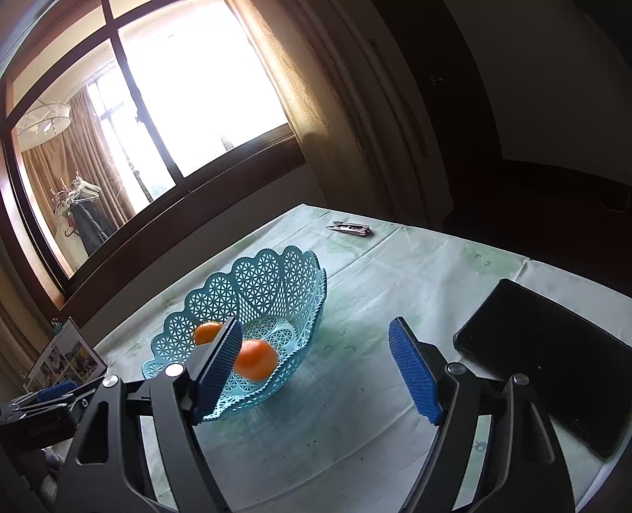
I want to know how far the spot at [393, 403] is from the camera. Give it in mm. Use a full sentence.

The spot at [393, 403] appears at a camera distance of 131 mm.

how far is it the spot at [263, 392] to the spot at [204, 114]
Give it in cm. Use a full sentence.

Between the spot at [263, 392] and the spot at [204, 114], the distance is 96 cm.

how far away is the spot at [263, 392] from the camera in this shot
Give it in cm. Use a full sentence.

The z-distance from the camera to the spot at [263, 392] is 13 cm.

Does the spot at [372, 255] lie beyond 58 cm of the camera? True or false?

False.

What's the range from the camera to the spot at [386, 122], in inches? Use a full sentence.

The distance from the camera to the spot at [386, 122] is 29 in.

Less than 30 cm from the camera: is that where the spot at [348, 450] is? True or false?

True.

